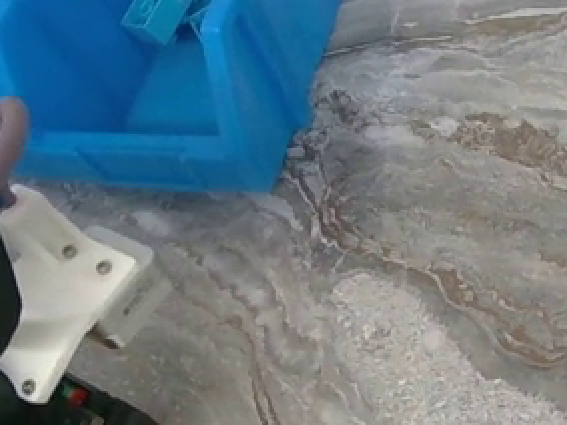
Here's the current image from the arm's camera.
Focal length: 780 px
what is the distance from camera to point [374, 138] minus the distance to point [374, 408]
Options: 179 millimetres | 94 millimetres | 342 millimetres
94 millimetres

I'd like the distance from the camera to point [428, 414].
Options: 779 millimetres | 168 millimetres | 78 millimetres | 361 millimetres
361 millimetres

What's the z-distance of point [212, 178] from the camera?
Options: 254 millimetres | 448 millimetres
448 millimetres

